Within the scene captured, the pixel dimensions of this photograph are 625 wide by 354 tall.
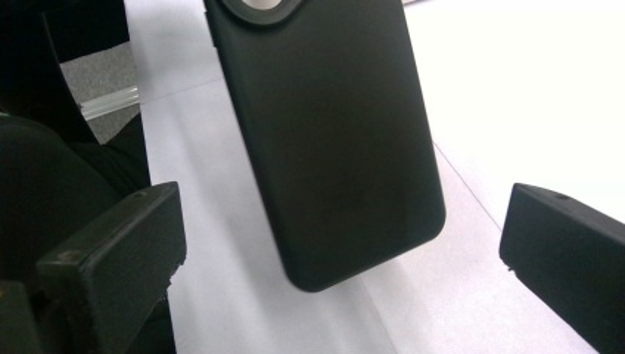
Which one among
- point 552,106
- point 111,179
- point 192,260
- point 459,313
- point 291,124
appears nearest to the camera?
point 291,124

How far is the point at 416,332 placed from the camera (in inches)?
6.76

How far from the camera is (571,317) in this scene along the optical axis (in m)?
0.068

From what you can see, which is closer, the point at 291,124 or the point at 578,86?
the point at 291,124

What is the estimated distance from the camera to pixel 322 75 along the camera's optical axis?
0.390 ft

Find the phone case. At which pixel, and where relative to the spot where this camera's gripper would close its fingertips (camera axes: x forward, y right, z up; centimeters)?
(332, 140), offset (1.0, -0.1, 2.0)

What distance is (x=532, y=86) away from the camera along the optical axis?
257 millimetres

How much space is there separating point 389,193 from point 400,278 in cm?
8.0

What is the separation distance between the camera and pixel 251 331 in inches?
6.99

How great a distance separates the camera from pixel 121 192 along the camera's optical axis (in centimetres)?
27.1

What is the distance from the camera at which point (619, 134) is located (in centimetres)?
22.8

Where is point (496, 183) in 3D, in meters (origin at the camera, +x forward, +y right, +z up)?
(0.214, 0.124, -0.005)

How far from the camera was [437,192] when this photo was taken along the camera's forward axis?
0.445 feet

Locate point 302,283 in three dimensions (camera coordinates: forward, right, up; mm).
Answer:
(126, -4, -42)

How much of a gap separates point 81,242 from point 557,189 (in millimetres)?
254

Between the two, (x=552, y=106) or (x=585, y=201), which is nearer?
(x=585, y=201)

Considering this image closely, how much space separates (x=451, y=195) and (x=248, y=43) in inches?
6.45

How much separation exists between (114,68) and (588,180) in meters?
1.539
